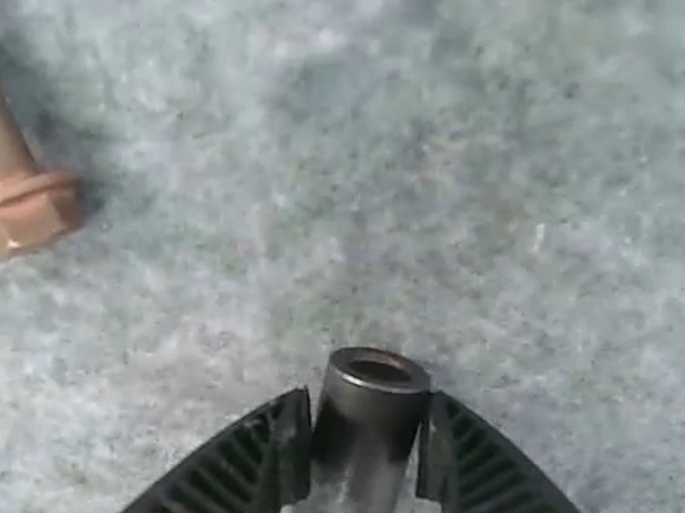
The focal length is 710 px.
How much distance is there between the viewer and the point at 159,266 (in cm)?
12.3

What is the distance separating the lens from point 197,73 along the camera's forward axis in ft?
0.379

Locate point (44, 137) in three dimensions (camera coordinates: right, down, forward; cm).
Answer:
(-4.8, -1.9, 11.8)

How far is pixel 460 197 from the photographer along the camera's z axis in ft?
0.393

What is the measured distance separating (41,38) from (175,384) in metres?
0.061

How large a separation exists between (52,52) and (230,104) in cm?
2.8

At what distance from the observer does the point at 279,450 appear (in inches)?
4.10

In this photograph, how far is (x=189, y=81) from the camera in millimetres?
116

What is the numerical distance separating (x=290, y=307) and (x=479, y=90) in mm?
48

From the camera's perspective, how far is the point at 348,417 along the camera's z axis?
0.109 meters

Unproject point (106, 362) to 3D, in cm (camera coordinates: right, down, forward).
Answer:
(-4.2, 1.9, 12.7)

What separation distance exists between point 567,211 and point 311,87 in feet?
0.155

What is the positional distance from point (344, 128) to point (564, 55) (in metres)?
0.037

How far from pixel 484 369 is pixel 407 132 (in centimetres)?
4.4

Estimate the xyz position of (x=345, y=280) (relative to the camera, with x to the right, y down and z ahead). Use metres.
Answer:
(0.001, 0.004, 0.123)

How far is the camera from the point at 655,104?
0.382 ft

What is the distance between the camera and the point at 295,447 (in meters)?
0.106

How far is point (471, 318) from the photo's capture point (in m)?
0.125
